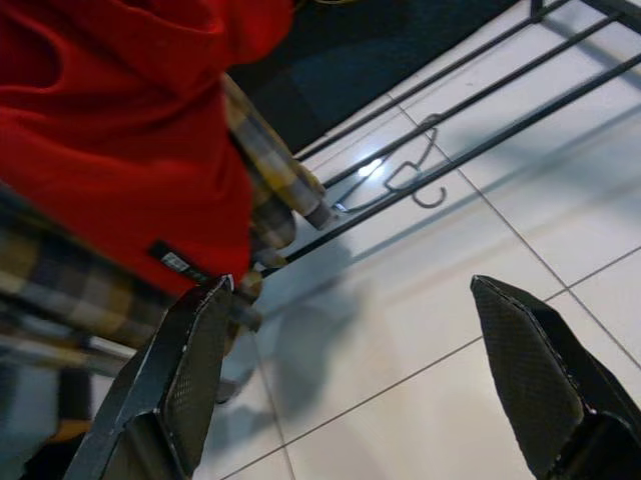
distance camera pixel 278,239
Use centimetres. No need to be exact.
Somewhere near 80 centimetres.

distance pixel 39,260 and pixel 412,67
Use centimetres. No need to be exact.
About 97 centimetres apart.

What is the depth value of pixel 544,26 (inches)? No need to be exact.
It's roughly 38 inches from the lens.

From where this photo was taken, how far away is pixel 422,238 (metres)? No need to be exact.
0.80 metres from the camera.

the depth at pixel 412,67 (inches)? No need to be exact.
Roughly 43 inches from the viewpoint.

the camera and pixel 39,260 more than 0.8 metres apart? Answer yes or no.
no

